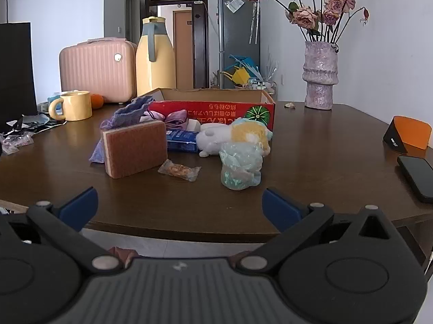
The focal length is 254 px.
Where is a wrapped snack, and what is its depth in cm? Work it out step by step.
Position in the image: (179, 170)
Opposite edges: (161, 166), (198, 175)
Apparent size = √((198 - 161)² + (175 - 166)²) = 38 px
Physical size ≈ 5.9 cm
Distance from the camera = focal length × physical size / apparent size = 254 × 5.9 / 38 = 39.4 cm
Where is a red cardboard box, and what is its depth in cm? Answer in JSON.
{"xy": [214, 107], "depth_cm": 55.6}
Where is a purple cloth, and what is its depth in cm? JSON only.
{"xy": [126, 115], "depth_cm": 36.8}
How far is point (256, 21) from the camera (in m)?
3.053
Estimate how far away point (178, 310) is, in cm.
4.1
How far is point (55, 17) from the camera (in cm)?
288.4
